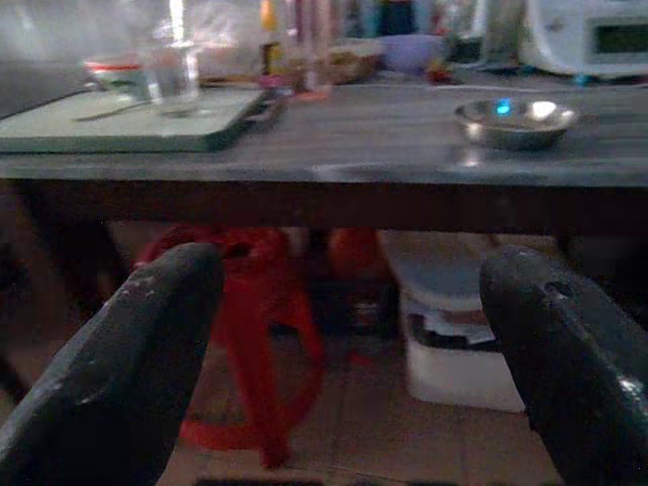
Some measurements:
<question>what depth is the point at x=82, y=274 at
1) 0.629 metres
2) 4.982 metres
3) 2.499 metres
4) 1.253 metres</question>
<answer>1) 0.629 metres</answer>
<question>How much farther than the point at x=143, y=459 is the point at x=415, y=271 from the camera?
1) 0.506 metres
2) 1.469 metres
3) 2.503 metres
4) 0.862 metres</question>
<answer>4) 0.862 metres</answer>
<question>Now find how far the point at x=415, y=271 is from the point at x=417, y=308.
1) 0.017 metres
2) 0.081 metres
3) 0.029 metres
4) 0.048 metres</question>
<answer>2) 0.081 metres</answer>
<question>ok so the point at x=179, y=69 and the point at x=315, y=436, which one is further away from the camera in this shot
1) the point at x=179, y=69
2) the point at x=315, y=436</question>
<answer>2) the point at x=315, y=436</answer>
